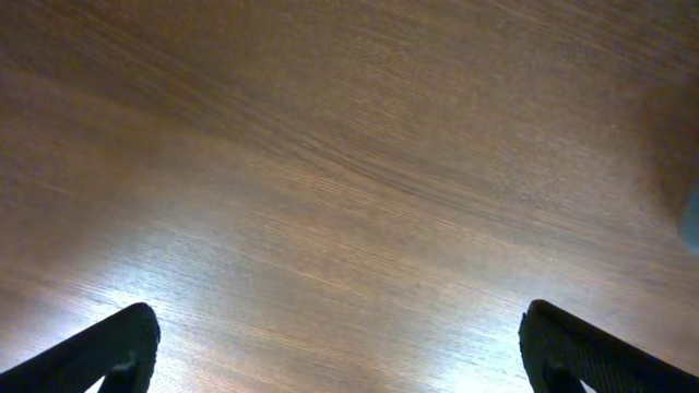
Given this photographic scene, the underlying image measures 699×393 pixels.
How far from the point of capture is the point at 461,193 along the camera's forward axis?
12.61 inches

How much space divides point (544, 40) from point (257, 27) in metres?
0.241

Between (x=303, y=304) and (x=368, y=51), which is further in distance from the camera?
(x=303, y=304)

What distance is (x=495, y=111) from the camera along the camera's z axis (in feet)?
1.004

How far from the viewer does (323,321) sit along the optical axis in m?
0.349

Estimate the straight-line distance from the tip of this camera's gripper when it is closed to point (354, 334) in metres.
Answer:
0.275

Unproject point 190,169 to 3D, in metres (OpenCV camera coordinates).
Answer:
(-0.146, -0.025, 0.322)

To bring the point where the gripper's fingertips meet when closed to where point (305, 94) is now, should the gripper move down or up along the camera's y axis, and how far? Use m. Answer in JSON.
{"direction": "up", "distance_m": 0.123}

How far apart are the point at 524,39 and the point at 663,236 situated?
222 mm

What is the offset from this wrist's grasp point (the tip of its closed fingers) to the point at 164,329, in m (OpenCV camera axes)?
(-0.046, -0.001, -0.007)

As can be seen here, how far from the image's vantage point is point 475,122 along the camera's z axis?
30.8cm

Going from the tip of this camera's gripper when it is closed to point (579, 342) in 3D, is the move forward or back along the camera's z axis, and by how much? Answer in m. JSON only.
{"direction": "back", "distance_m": 0.023}

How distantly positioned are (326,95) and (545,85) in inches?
7.40

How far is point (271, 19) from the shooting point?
11.63 inches

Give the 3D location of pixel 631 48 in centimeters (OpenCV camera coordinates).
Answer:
(23.4, -12.5, 29.3)

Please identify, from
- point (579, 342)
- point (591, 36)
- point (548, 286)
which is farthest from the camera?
point (548, 286)

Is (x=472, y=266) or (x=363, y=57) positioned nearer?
(x=363, y=57)

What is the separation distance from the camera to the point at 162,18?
0.973 feet

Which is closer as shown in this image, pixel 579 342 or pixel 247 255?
pixel 579 342

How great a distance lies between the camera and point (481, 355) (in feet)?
1.154

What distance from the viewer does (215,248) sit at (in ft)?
1.103

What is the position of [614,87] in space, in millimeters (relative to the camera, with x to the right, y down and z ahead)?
(225, -94, 300)

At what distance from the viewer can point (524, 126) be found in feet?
1.009

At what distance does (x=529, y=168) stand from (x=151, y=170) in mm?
342

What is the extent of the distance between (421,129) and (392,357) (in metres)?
0.225

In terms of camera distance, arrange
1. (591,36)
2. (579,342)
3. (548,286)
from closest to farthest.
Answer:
(579,342)
(591,36)
(548,286)

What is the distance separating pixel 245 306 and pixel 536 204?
0.957 ft
